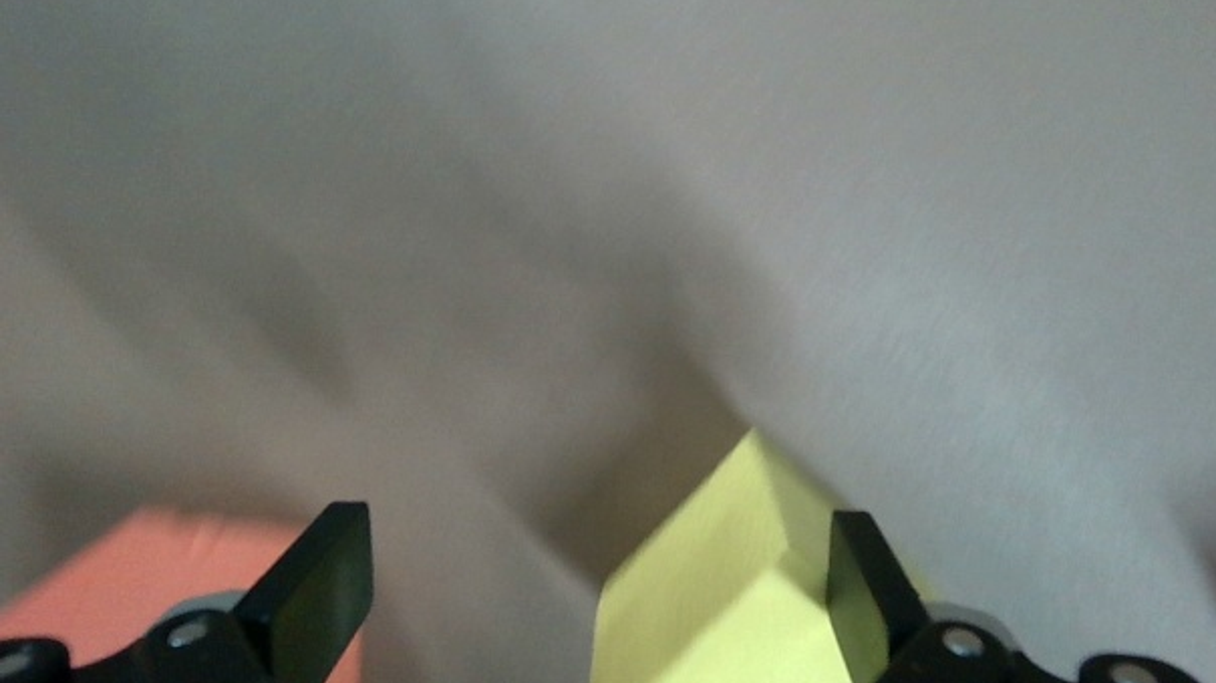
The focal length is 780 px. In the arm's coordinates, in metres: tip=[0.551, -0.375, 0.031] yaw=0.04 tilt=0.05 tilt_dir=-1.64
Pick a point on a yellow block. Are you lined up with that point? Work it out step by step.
Yellow block: at (737, 617)
Going straight down, the gripper lands at: (611, 474)
Offset right in the image ≈ 0.026 m
Offset up in the image ≈ -0.001 m
Image right, in the arm's axes = (cos(yaw), sin(yaw)) = (cos(0.04), sin(0.04)) = (0.999, 0.040)
Image up, in the arm's axes = (-sin(yaw), cos(yaw)) = (-0.040, 0.999)
Move = offset right × image right + offset up × image up = 0.026 × (0.999, 0.040) + (-0.001) × (-0.040, 0.999) = (0.026, 0.000) m
Target = tip + move = (0.551, -0.375) + (0.026, 0.000) = (0.577, -0.375) m
Length of the move = √(0.026² + 0.000²) = 0.026 m
Lined up (within 0.02 m)? 0.026 ≥ 0.02, so no
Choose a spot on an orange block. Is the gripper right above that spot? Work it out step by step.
Orange block: at (143, 589)
Going straight down, the gripper lands at: (611, 474)
Offset right in the image ≈ -0.112 m
Offset up in the image ≈ -0.019 m
Image right, in the arm's axes = (cos(yaw), sin(yaw)) = (cos(0.04), sin(0.04)) = (0.999, 0.040)
Image up, in the arm's axes = (-sin(yaw), cos(yaw)) = (-0.040, 0.999)
Move = offset right × image right + offset up × image up = -0.112 × (0.999, 0.040) + (-0.019) × (-0.040, 0.999) = (-0.111, -0.023) m
Target = tip + move = (0.551, -0.375) + (-0.111, -0.023) = (0.440, -0.398) m
Length of the move = √((-0.111)² + (-0.023)²) = 0.113 m
Lined up (within 0.02 m)? 0.113 ≥ 0.02, so no
